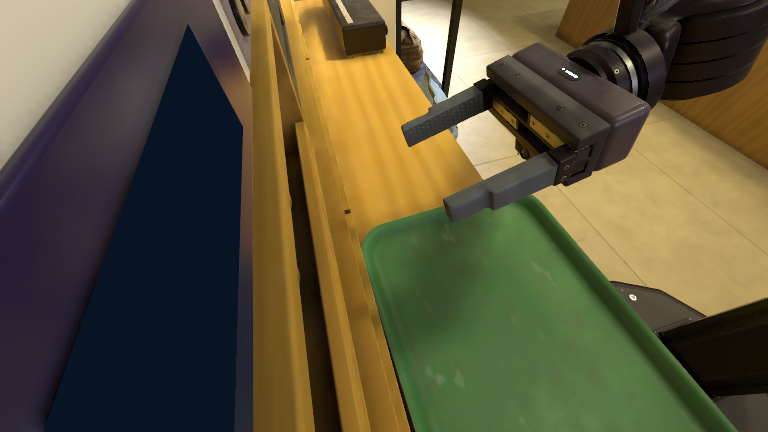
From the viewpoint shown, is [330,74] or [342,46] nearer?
[330,74]

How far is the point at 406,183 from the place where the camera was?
54.1 cm

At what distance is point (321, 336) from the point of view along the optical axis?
0.230 metres

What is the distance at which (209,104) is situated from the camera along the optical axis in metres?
0.064

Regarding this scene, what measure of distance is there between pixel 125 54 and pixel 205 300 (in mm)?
38

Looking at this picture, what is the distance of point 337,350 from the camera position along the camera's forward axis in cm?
18.4

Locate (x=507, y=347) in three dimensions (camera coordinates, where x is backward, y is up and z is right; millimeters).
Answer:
(-360, -171, 160)

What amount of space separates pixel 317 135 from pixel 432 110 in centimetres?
21.5

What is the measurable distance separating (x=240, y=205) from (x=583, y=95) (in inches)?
8.46

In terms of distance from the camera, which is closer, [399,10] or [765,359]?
[765,359]

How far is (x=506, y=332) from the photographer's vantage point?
371mm

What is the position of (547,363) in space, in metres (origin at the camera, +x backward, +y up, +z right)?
(-0.348, -0.185, 0.205)

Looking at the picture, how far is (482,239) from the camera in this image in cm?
45.6

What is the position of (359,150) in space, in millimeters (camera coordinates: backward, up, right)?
(-604, 142, -53)

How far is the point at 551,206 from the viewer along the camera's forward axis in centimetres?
140.6

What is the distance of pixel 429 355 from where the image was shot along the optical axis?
14.12 inches

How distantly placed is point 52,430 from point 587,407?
0.446 m

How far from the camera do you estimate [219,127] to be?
67mm

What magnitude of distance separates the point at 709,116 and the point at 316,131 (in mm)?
2439

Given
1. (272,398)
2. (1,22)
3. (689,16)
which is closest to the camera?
(1,22)

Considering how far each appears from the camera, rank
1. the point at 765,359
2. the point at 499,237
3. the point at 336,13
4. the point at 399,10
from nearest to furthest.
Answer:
the point at 499,237 → the point at 765,359 → the point at 336,13 → the point at 399,10

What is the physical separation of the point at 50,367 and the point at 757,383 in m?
1.098

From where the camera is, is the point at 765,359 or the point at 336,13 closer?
the point at 765,359
